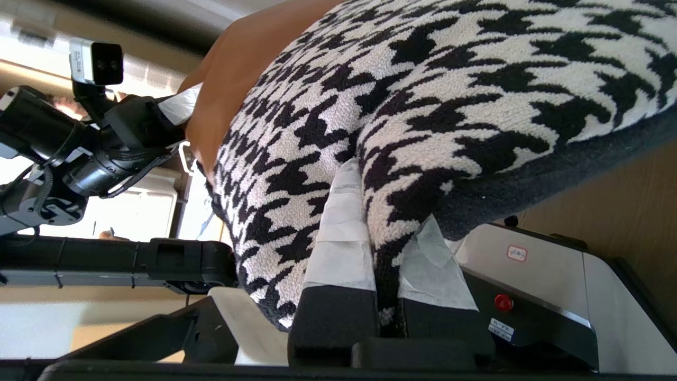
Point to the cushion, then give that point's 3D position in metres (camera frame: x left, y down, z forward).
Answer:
(450,80), at (-0.036, -0.036, 0.110)

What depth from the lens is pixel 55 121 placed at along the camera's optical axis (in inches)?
13.61

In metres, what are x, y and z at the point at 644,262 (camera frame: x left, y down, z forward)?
(-0.598, 0.141, 0.660)

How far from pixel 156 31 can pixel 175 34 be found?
0.111 feet

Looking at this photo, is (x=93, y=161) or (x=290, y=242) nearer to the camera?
(x=290, y=242)

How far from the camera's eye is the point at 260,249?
0.477ft

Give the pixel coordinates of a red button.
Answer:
[502, 302]

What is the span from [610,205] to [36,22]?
3.612ft

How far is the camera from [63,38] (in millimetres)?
538

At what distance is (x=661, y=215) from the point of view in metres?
0.657

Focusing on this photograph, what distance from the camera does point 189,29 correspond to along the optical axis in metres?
0.639

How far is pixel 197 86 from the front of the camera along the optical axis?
0.323 metres

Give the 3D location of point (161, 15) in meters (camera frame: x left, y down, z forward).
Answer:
(0.326, -0.319, 0.611)

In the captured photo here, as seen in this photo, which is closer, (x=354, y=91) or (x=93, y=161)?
(x=354, y=91)

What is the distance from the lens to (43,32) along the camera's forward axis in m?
0.516

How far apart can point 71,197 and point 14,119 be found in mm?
97

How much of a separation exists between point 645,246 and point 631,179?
0.464ft

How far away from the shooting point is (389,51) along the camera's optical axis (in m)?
0.133
